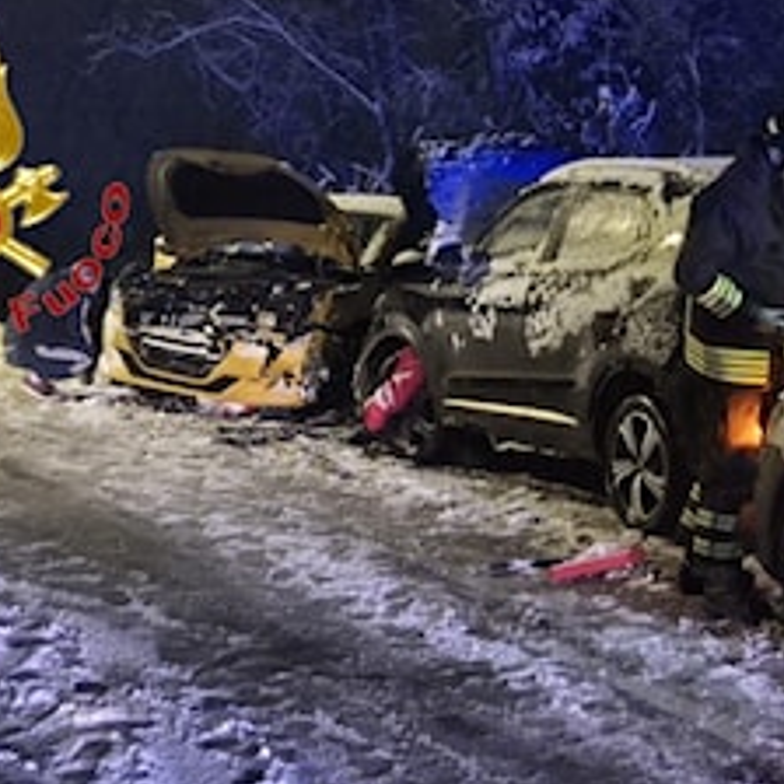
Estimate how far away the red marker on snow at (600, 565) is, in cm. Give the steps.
Edges: (547, 573), (642, 556)
Real size ~ 22.9 cm
Apparent size = sqrt((642 - 547)**2 + (573 - 556)**2) = 97 px
Focal length ~ 1770 px
Depth = focal length * real size / apparent size = 1770 * 22.9 / 97 = 417.9 cm
